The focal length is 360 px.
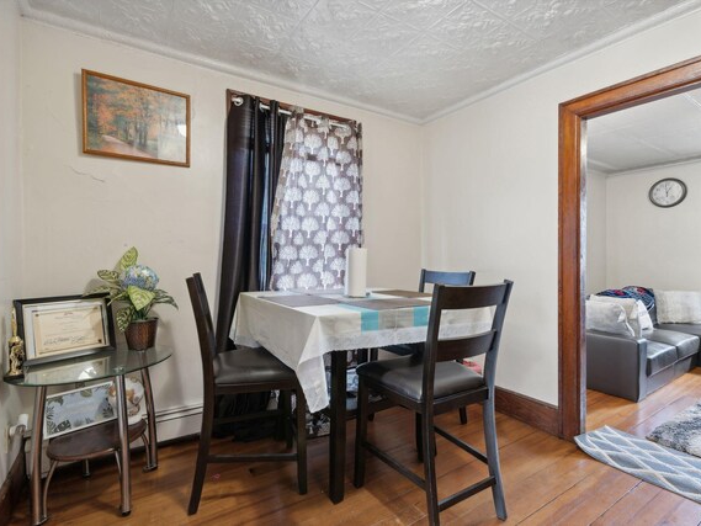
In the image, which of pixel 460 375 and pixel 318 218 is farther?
pixel 318 218

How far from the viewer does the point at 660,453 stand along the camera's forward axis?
6.84 ft

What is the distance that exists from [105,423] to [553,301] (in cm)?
269

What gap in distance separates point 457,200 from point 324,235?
3.87 ft

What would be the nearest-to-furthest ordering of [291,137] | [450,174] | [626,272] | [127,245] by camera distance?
[127,245]
[291,137]
[450,174]
[626,272]

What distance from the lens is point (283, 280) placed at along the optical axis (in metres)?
2.47

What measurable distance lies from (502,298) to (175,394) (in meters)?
1.90

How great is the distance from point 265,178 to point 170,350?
120 cm

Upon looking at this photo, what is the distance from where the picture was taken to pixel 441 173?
10.3ft

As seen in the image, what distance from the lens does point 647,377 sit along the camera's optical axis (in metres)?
2.95

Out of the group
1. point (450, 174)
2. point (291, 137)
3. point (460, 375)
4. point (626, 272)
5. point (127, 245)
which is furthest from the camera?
point (626, 272)

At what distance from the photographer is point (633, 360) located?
112 inches

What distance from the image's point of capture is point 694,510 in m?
1.61

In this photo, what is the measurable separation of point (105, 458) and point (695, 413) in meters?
3.84

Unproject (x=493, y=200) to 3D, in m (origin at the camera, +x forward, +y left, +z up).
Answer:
(2.73, -1.07, 0.47)

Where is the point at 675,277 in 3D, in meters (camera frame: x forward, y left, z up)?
(4.73, -4.14, -0.19)

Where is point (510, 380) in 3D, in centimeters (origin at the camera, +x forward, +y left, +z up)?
(261, -114, -84)

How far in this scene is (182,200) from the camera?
2158 millimetres

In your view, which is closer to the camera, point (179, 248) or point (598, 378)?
point (179, 248)

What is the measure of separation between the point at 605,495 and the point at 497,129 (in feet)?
7.52

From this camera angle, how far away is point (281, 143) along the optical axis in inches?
95.1

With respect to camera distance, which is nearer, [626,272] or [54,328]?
[54,328]

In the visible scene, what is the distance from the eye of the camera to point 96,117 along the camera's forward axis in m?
1.89
